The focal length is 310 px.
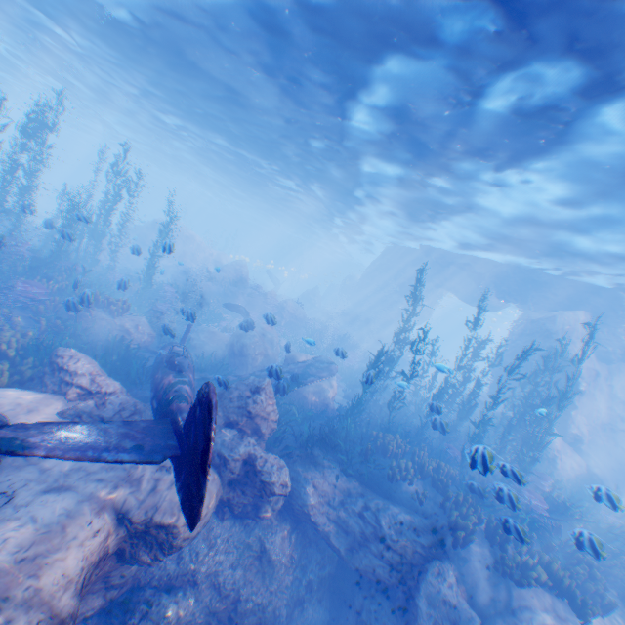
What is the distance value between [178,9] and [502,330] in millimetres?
87334

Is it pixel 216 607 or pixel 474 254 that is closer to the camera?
pixel 216 607

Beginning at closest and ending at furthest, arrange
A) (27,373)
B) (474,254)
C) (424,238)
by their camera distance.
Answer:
(27,373)
(474,254)
(424,238)

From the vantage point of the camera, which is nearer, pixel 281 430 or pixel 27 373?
pixel 27 373

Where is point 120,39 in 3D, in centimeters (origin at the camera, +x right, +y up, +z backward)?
(-945, 1344, -1538)

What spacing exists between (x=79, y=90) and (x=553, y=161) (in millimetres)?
35881

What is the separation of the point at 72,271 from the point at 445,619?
18.8 metres

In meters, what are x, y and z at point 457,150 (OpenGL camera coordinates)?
(5.88, 6.55, -12.67)

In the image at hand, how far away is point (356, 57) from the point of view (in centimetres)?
1002

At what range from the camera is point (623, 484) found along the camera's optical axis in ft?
60.3

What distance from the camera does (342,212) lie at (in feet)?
99.4

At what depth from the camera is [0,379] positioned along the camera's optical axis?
734cm

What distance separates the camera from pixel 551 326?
63.7 feet

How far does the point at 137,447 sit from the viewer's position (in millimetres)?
4934

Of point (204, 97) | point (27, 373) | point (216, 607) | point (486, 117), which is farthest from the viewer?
point (204, 97)

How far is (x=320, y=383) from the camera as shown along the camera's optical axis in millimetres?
15172

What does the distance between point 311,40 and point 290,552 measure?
15819 mm

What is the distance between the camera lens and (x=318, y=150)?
18.4 m

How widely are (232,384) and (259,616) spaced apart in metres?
5.97

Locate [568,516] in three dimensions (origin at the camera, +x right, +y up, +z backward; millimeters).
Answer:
(10036, -7971, -12234)

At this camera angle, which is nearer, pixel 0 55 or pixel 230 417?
pixel 230 417

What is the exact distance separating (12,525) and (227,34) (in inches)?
599

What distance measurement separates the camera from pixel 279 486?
24.8ft
